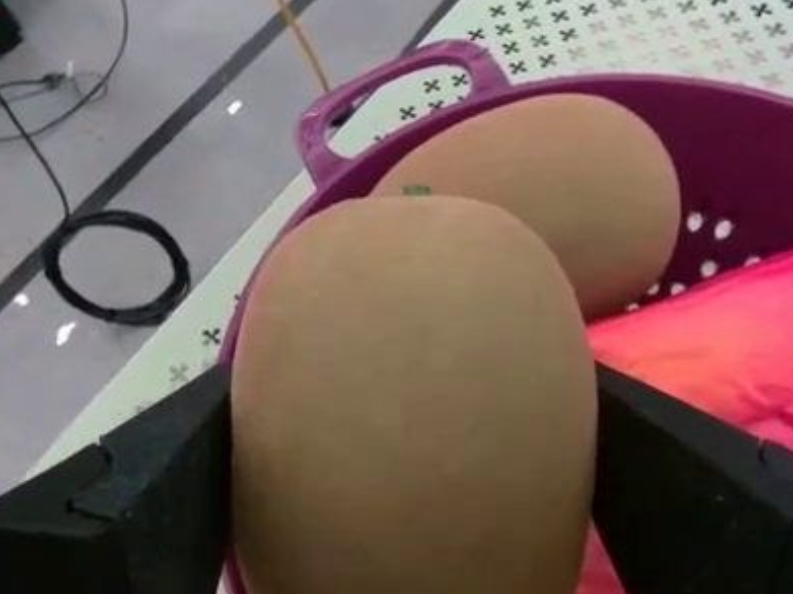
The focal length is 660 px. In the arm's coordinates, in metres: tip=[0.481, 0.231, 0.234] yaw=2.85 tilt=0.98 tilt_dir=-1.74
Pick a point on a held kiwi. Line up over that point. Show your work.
Held kiwi: pixel (416, 422)
Spot straight below the gripper: (400, 380)
Gap right in the image ≈ 0.004 m
Gap up in the image ≈ -0.020 m
Image right, in the arm's axes = (cos(yaw), sin(yaw)) = (cos(2.85), sin(2.85)) = (-0.958, 0.287)
Image up, in the arm's axes = (-sin(yaw), cos(yaw)) = (-0.287, -0.958)
Move = gap right × image right + gap up × image up = 0.004 × (-0.958, 0.287) + (-0.020) × (-0.287, -0.958) = (0.002, 0.020) m
New position = tip + move = (0.481, 0.231) + (0.002, 0.020) = (0.483, 0.251) m
Length of the move = √(0.002² + 0.020²) = 0.02010 m
Already lined up (within 0.02 m)? 0.02010 ≥ 0.02, so no
